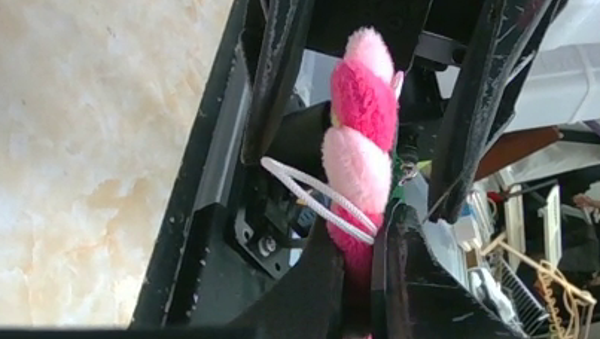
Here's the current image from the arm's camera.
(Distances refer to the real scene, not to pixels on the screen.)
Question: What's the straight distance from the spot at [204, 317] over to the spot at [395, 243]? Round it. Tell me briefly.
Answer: 29 cm

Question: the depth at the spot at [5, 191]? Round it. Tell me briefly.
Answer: Depth: 30 cm.

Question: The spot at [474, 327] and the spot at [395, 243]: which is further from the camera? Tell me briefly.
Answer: The spot at [395, 243], it's more distant.

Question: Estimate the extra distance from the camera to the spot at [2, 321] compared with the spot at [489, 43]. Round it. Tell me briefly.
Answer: 11 cm more distance.

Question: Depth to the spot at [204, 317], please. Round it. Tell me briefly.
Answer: Estimated at 40 cm.

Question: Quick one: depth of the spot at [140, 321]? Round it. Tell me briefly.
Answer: Roughly 36 cm from the viewpoint.

